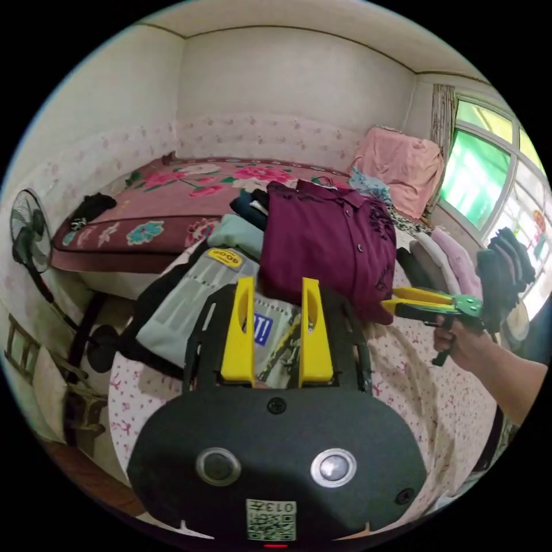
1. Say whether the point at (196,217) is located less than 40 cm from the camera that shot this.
nope
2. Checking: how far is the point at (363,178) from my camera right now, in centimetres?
Around 136.0 cm.
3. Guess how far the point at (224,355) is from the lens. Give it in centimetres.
Roughly 6.9 cm from the viewpoint.
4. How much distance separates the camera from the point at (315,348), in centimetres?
Close to 7.3 cm.
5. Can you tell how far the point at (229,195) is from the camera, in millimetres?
Depth: 904 mm.
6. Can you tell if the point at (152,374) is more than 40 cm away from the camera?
nope
